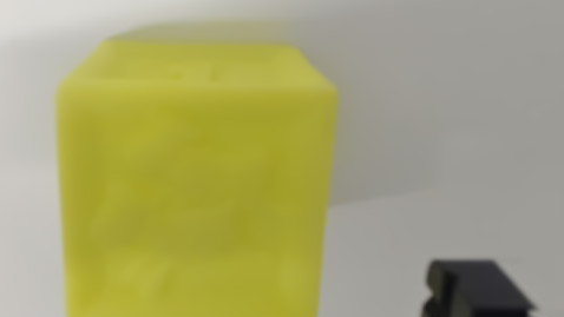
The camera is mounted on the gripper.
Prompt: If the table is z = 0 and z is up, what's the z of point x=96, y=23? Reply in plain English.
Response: Point x=96, y=23 is 0.000 meters above the table.

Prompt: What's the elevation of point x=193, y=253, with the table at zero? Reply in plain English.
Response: Point x=193, y=253 is 0.051 meters above the table.

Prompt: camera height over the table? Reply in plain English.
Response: The lens's height over the table is 0.158 meters.

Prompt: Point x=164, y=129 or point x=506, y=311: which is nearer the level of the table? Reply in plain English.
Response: Of point x=164, y=129 and point x=506, y=311, point x=164, y=129 is lower.

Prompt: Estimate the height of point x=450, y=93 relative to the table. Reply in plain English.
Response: Measured up from the table, point x=450, y=93 is at 0.000 meters.

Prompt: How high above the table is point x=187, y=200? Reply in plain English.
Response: Measured up from the table, point x=187, y=200 is at 0.051 meters.

